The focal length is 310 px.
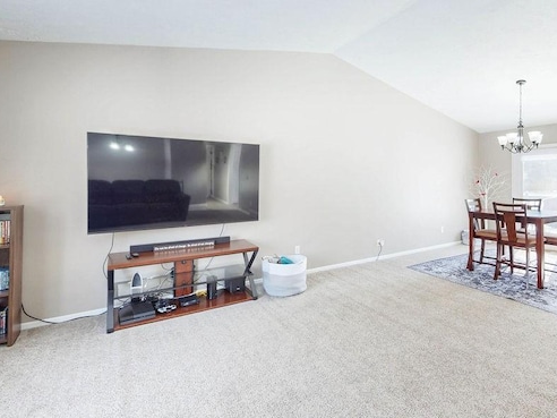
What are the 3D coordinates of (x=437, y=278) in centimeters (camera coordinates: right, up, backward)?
(202, -87, -379)

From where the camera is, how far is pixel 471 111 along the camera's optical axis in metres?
5.08

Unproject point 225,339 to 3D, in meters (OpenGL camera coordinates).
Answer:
(-0.40, -1.02, -2.50)

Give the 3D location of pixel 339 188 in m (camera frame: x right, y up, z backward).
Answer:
(0.86, 0.28, -4.31)

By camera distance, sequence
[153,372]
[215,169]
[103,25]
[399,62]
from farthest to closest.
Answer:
1. [399,62]
2. [215,169]
3. [103,25]
4. [153,372]

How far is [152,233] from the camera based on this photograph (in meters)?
3.25

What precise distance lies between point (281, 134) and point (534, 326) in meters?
3.17

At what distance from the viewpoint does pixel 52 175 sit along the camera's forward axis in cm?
285

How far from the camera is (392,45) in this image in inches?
143

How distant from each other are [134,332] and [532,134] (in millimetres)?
4819

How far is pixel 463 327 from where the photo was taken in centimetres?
248

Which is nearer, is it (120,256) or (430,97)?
(120,256)

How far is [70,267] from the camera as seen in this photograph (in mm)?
2959

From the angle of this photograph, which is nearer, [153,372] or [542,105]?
[153,372]

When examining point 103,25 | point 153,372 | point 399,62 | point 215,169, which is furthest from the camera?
point 399,62

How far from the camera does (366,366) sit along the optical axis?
203 cm

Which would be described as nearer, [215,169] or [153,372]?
[153,372]

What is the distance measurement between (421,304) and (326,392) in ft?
5.49

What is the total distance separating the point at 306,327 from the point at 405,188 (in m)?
3.30

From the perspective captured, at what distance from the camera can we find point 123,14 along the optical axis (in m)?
2.50

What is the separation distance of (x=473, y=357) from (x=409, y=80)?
3.77 m

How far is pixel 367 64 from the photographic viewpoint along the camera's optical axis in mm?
4165

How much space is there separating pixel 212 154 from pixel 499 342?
300cm
